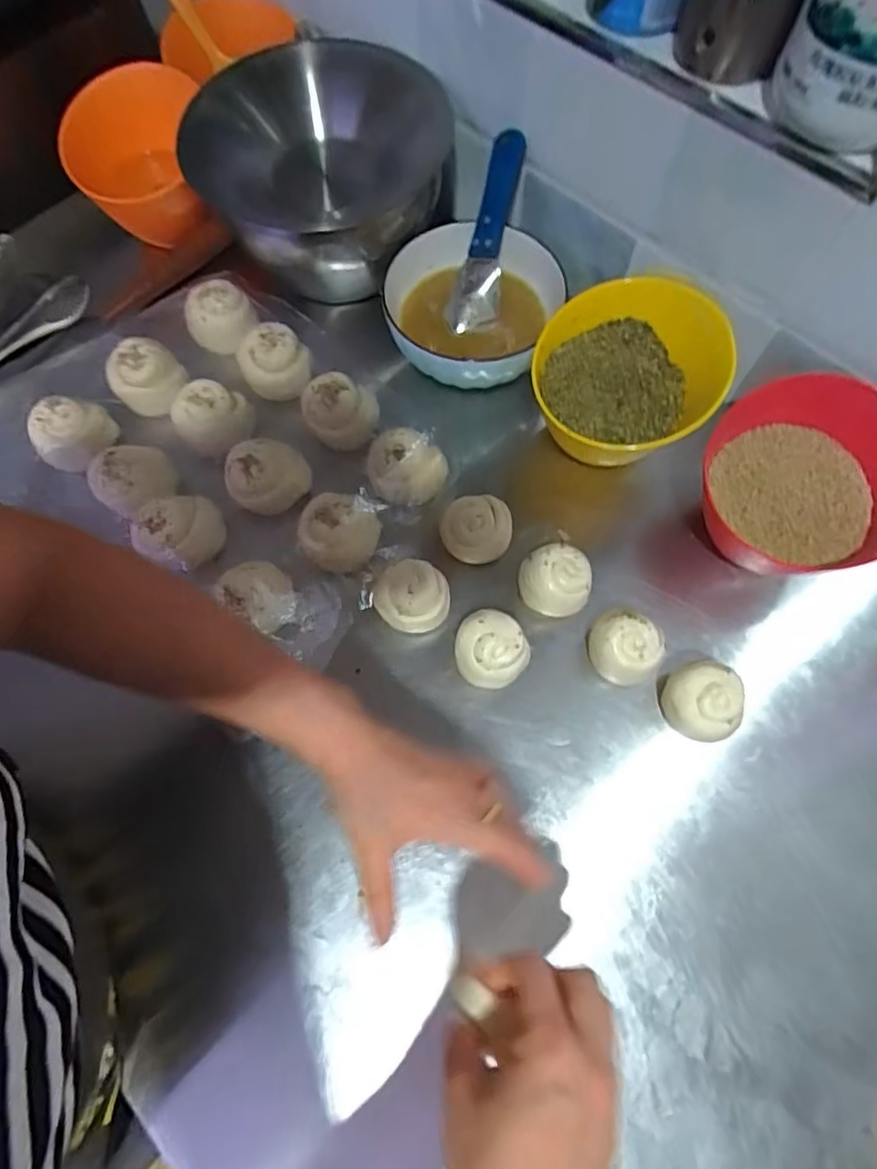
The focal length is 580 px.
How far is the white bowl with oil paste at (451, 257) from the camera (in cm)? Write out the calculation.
Endpoints: (382, 298), (567, 298)
Actual span ≈ 18.8 cm
Span in the image = 567 - 382 = 185 px
Distance = focal length * actual span / span in the image = 580 * 18.8 / 185 = 58.9 cm
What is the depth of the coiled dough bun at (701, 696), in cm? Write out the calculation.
Endpoints: (658, 700), (745, 700)
Actual span ≈ 7.2 cm
Span in the image = 745 - 658 = 87 px
Distance = focal length * actual span / span in the image = 580 * 7.2 / 87 = 48.0 cm
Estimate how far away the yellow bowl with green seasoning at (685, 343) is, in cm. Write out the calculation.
Endpoints: (530, 372), (736, 370)
Actual span ≈ 18.8 cm
Span in the image = sqrt((736 - 530)^2 + (372 - 370)^2) = 206 px
Distance = focal length * actual span / span in the image = 580 * 18.8 / 206 = 52.9 cm
